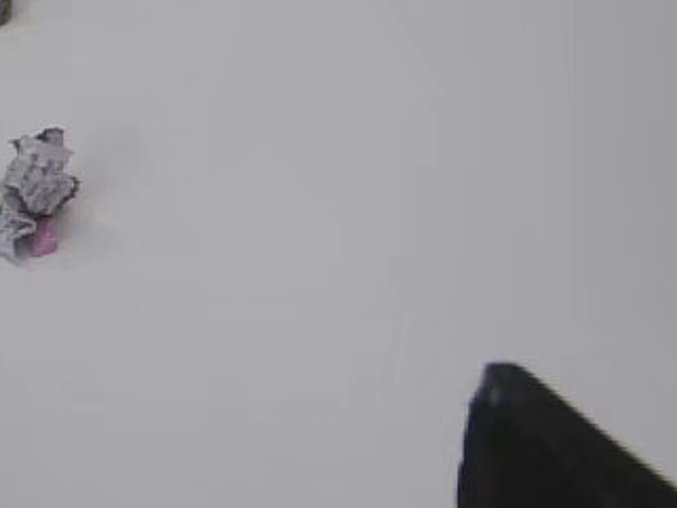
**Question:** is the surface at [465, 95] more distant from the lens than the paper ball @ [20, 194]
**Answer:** yes

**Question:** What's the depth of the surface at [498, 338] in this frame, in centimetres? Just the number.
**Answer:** 39.4

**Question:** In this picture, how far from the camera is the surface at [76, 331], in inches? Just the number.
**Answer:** 14.8

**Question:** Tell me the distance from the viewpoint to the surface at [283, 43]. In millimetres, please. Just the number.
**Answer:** 468

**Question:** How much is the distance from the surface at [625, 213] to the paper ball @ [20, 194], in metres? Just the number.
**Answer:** 0.237

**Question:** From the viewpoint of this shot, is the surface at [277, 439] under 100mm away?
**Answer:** no

